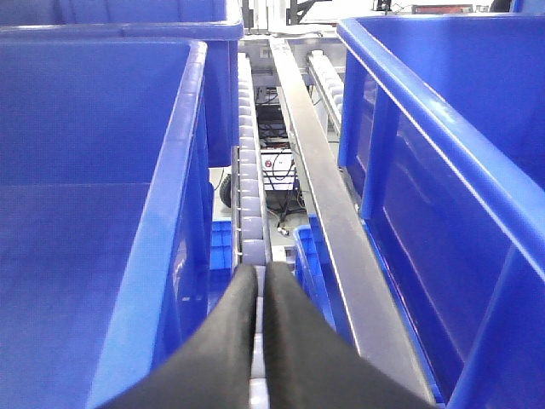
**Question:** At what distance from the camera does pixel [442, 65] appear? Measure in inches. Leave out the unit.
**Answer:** 17.7

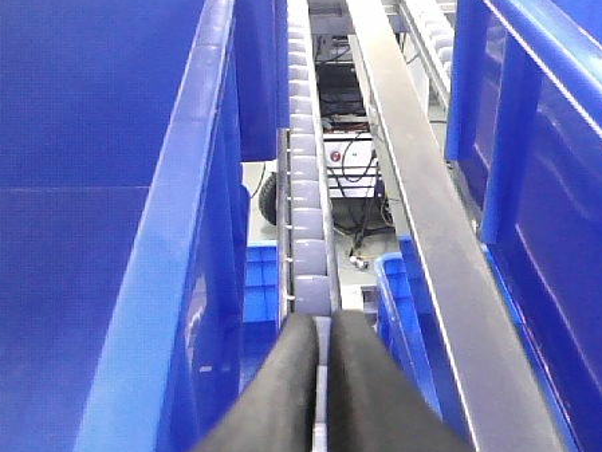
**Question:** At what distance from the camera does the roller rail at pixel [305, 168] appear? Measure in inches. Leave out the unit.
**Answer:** 20.7

